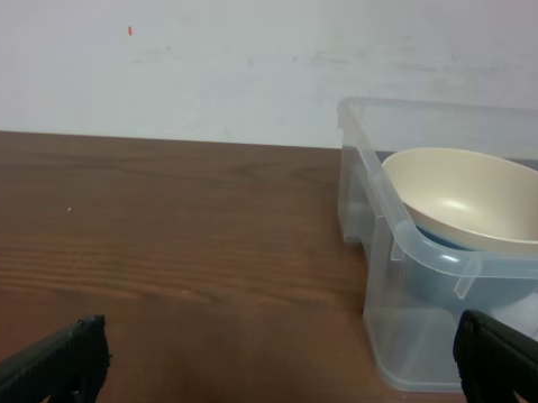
* **lateral correction for the white bowl at pixel <480, 200>:** 8 inches to the right
* **TCP to the white bowl at pixel <480, 200> along tool axis:** 10 inches
